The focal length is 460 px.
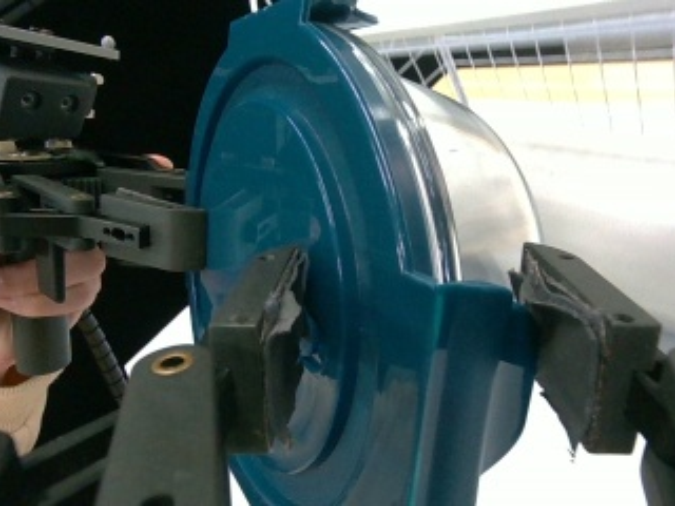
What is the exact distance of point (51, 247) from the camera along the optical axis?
7.35 inches

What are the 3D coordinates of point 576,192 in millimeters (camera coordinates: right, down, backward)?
(186, -47, -342)

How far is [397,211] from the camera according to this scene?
0.254ft

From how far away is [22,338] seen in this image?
9.26 inches

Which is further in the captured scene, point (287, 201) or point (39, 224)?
point (39, 224)

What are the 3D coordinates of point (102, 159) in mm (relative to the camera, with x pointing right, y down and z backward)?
(-120, -48, -245)

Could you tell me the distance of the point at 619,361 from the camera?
6.4 cm

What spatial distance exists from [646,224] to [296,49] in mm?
288

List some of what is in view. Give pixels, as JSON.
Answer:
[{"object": "white wire basket", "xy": [665, 72]}]

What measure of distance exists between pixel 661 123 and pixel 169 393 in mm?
416

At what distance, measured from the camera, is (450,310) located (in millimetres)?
67

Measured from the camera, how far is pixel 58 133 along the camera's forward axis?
0.739 ft

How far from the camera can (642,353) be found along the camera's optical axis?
2.48 inches

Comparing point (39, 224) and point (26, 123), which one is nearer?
point (39, 224)

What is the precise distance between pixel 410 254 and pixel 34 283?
206 mm

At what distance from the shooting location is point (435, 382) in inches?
2.75

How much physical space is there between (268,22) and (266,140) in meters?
0.030
